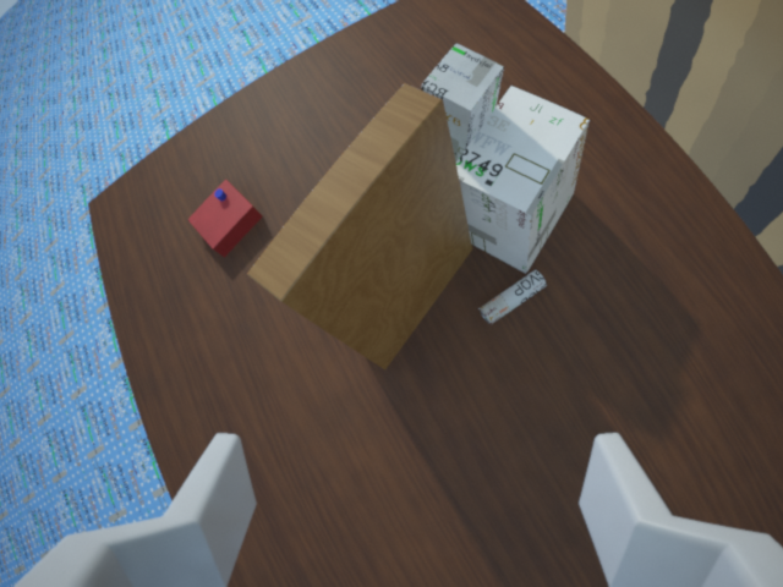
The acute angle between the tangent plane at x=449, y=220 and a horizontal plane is 90°.
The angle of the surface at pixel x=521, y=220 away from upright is 0°.
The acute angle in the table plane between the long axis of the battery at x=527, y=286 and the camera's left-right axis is 32°.
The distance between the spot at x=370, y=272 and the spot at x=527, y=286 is 7.2 inches.
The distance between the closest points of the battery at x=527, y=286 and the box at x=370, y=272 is 1.6 inches.
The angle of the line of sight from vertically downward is 22°.
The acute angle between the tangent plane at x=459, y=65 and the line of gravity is 80°.
